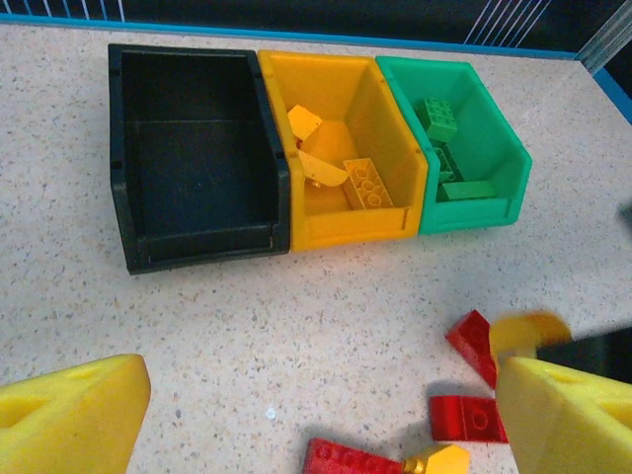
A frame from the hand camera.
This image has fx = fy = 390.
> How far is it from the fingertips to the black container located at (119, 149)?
0.233 m
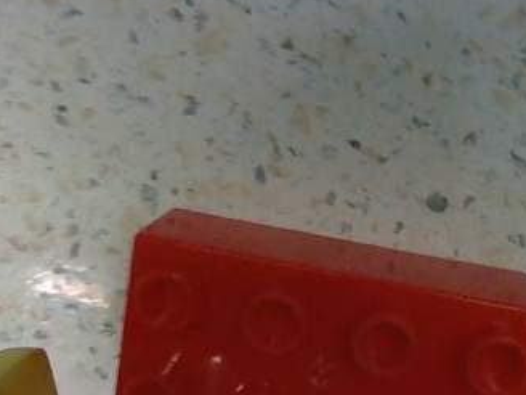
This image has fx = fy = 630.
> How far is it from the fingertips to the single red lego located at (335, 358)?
0.005 m
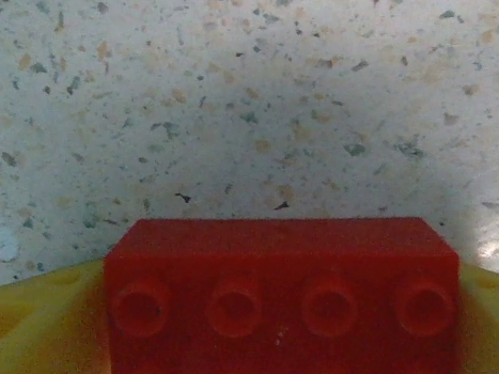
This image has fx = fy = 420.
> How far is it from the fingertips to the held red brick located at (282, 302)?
0.018 m
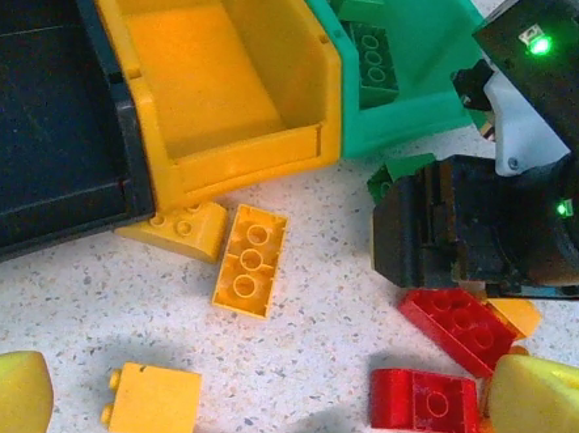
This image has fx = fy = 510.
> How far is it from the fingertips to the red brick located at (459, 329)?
0.243 m
